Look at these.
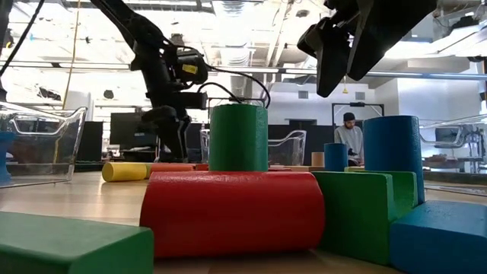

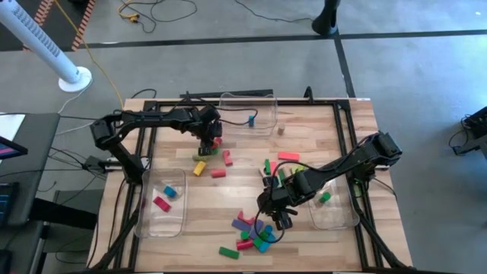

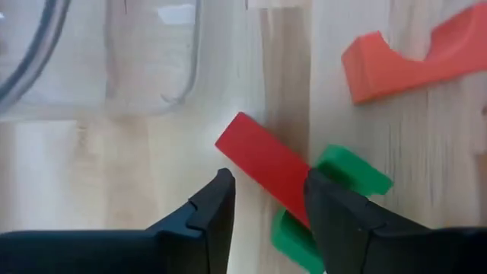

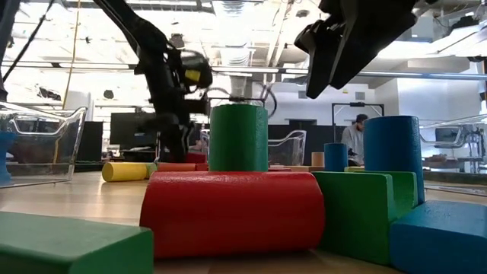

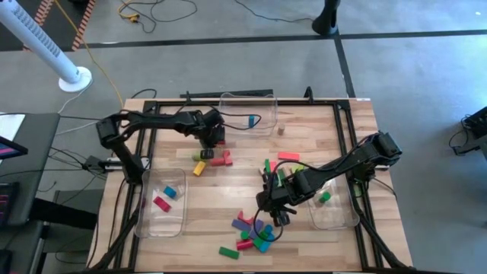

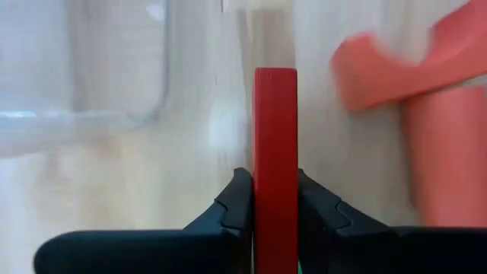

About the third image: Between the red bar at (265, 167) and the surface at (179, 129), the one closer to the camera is the red bar at (265, 167).
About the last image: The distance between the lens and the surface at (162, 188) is 0.140m.
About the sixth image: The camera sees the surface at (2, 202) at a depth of 0.152m.
